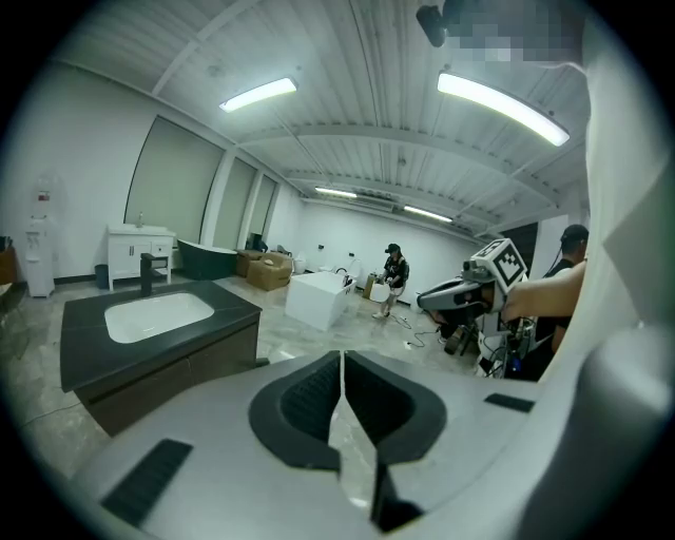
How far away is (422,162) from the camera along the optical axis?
2.219 m

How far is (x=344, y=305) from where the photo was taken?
113.53 inches

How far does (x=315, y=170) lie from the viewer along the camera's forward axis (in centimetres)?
363.0

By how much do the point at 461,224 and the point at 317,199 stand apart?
442.5cm

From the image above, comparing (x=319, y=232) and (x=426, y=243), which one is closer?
(x=426, y=243)

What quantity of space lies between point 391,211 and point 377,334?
3.475 metres

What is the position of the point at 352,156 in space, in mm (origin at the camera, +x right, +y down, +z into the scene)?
(238, -2167, 2673)

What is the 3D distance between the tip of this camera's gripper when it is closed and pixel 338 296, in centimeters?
212.6

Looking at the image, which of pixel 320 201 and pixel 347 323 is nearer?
pixel 347 323

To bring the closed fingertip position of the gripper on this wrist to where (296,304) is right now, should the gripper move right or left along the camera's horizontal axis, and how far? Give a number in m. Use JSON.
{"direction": "left", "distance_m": 0.639}

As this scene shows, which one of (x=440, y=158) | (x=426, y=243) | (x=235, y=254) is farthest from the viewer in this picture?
(x=426, y=243)

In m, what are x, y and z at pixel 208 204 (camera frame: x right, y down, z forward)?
(-2.705, -1.339, 2.569)

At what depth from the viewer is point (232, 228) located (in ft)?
10.911

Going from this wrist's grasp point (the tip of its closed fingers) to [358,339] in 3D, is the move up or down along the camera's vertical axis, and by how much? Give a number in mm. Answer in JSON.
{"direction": "down", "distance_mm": 947}

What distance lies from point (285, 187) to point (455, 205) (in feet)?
14.752

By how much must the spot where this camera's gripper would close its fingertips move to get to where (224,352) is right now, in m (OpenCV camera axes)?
(-0.512, 0.310, 0.442)

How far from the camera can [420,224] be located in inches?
167.33

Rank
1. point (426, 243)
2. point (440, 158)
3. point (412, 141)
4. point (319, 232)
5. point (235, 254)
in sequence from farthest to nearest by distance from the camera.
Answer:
point (319, 232) > point (426, 243) > point (235, 254) > point (440, 158) > point (412, 141)

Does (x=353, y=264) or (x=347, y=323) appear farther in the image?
(x=353, y=264)

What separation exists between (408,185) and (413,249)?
200.4 cm

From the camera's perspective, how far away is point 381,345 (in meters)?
2.133

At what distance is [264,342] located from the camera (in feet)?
4.980

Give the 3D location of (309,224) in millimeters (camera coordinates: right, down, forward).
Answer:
(-1044, -1534, 5217)

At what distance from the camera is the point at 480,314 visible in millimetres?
226

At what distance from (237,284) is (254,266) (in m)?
0.482

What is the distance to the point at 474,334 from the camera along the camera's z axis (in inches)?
88.60

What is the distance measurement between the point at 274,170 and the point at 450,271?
5.738 metres
